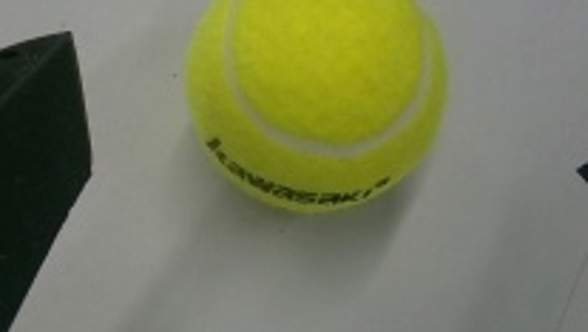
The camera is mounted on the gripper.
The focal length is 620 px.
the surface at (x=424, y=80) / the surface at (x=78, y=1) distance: 118 millimeters
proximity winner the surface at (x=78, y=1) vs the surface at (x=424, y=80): The surface at (x=424, y=80)
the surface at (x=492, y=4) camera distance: 230 millimeters
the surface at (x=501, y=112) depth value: 211 millimeters
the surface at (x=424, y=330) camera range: 177 millimeters
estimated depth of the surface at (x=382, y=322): 176 millimeters
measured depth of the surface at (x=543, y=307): 186 millimeters
